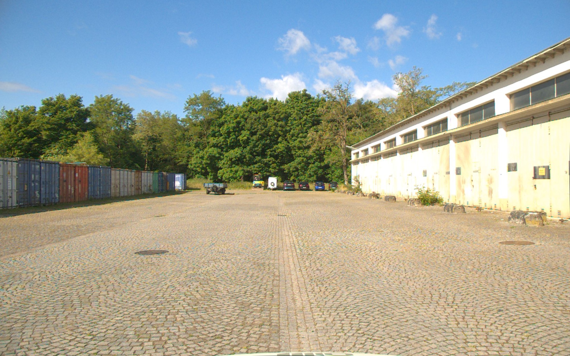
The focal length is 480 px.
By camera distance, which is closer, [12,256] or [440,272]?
[440,272]

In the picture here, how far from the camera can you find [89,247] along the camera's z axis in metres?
12.1

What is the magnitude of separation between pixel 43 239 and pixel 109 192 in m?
27.6

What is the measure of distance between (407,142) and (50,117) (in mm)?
56450

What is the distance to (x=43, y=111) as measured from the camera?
234 feet

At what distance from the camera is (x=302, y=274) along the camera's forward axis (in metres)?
8.28

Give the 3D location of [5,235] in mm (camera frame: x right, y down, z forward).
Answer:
(-8899, 1811, 15019)

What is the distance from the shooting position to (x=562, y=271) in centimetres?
747

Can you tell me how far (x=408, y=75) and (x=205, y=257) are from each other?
207 ft

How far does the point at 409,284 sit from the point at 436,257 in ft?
7.47

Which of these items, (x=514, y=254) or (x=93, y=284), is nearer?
(x=93, y=284)

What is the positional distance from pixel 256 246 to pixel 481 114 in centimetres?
1611

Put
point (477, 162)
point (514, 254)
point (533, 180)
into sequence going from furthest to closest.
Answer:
point (477, 162)
point (533, 180)
point (514, 254)

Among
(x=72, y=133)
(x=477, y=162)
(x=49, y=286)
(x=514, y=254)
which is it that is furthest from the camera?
(x=72, y=133)

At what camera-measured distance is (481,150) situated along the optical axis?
23.3 metres

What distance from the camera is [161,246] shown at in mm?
11872

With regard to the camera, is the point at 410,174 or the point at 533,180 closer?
the point at 533,180

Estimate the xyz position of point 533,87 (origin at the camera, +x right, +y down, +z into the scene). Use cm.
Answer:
(945, -324, 1860)

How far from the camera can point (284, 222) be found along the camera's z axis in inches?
800

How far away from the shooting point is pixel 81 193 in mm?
34308

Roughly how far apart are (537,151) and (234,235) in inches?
475

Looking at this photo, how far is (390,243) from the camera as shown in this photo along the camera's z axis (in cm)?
1141

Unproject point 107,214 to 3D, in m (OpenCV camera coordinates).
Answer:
(-9.61, 1.98, 25.24)
